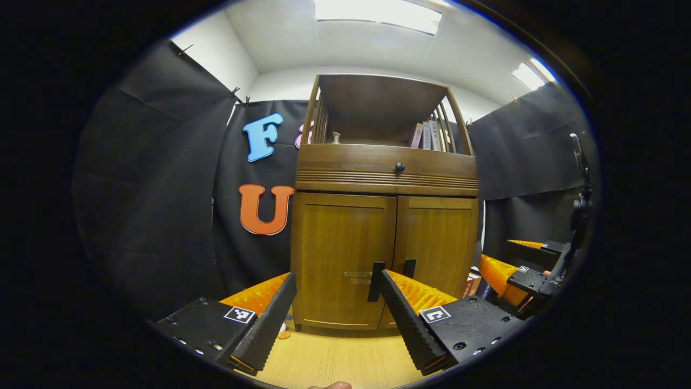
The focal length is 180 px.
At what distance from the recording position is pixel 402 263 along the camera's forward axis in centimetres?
41.7

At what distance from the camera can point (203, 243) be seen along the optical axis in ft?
2.05

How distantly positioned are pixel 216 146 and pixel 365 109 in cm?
83.8

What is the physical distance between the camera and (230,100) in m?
0.78

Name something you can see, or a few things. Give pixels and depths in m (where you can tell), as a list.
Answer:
- dark stand [580,205]
- wooden shoe cabinet [386,179]: 0.421 m
- dark vertical handle [376,282]

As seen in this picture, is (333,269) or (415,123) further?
(415,123)

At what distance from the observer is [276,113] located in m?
0.92

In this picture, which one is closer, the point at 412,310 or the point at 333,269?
the point at 412,310

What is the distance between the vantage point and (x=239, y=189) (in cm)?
83.4

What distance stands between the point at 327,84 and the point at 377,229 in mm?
678

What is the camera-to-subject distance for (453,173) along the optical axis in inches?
16.22

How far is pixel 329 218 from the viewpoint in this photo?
1.374 ft

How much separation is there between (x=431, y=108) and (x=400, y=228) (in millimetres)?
673

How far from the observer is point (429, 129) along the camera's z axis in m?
0.63

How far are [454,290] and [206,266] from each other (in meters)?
1.08

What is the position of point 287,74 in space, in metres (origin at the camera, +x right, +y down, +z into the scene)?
(-0.556, -1.383, 1.239)

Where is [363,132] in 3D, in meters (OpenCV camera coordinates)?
(0.111, -0.406, 0.883)

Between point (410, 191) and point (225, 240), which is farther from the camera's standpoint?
point (225, 240)
